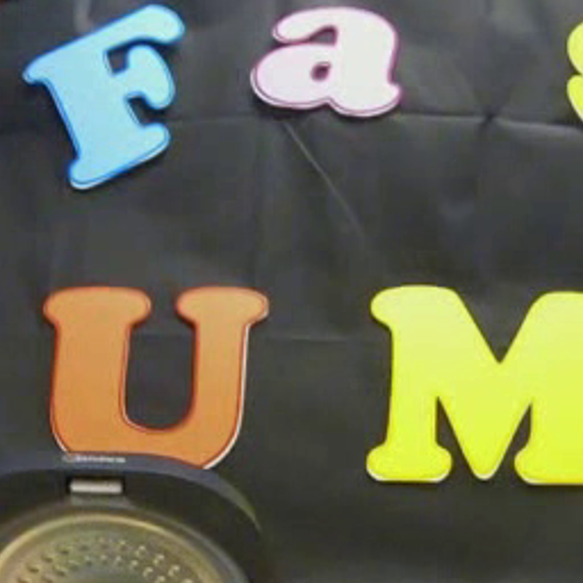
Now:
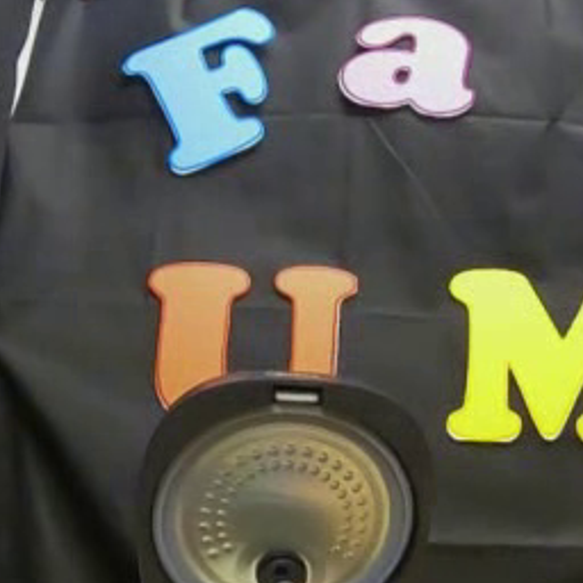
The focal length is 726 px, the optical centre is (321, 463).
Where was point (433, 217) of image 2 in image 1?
[354, 229]
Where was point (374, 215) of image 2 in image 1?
[288, 228]
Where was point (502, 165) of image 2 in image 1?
[432, 168]
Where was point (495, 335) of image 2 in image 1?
[422, 361]
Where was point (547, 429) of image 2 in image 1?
[481, 466]
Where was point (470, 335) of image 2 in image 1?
[394, 361]
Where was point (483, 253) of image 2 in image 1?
[410, 268]
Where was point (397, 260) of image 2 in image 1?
[313, 278]
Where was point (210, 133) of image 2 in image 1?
[112, 143]
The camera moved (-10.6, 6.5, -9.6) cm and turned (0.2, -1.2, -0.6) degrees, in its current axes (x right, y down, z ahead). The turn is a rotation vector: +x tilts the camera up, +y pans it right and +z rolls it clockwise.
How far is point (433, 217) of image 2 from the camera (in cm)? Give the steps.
Match in image 1: (354, 229)
Lens distortion: too large to triangulate
Depth ≈ 103.3 cm
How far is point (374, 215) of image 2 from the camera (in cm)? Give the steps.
Match in image 1: (288, 228)
Lens distortion: too large to triangulate
Depth ≈ 103.9 cm
